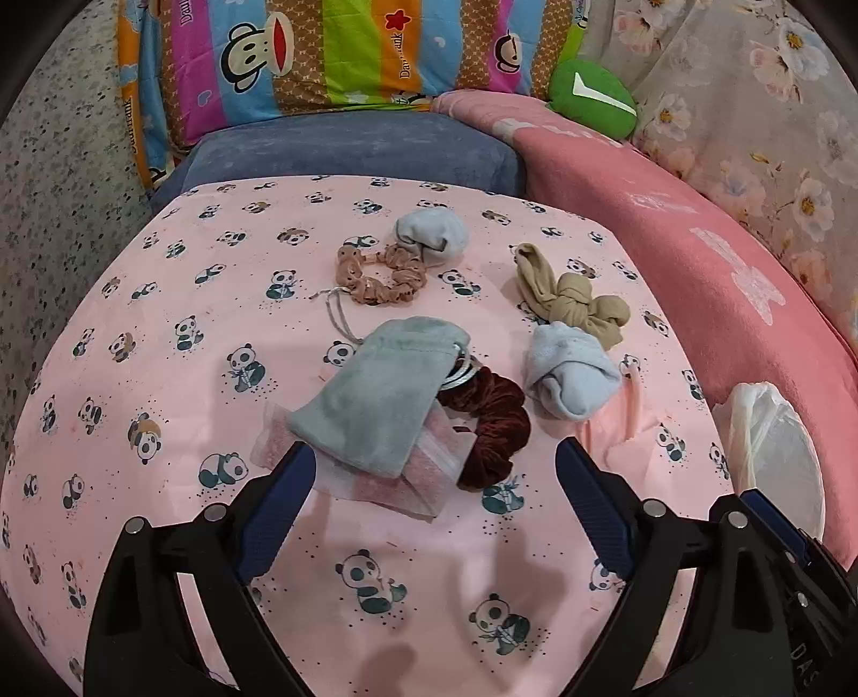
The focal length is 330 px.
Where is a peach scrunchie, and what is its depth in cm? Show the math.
Location: (409, 272)
Opposite edges: (335, 275), (426, 275)
Size in the image = 426 - 335 = 91 px
Real size ≈ 7.0 cm
Distance from the camera = focal length × real size / size in the image = 330 × 7.0 / 91 = 25.4 cm
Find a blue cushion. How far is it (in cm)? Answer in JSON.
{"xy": [424, 146], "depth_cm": 56.5}
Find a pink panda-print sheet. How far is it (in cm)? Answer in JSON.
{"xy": [201, 327], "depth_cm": 20.6}
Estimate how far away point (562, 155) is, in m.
0.531
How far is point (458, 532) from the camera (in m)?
0.152
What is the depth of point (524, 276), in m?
0.242
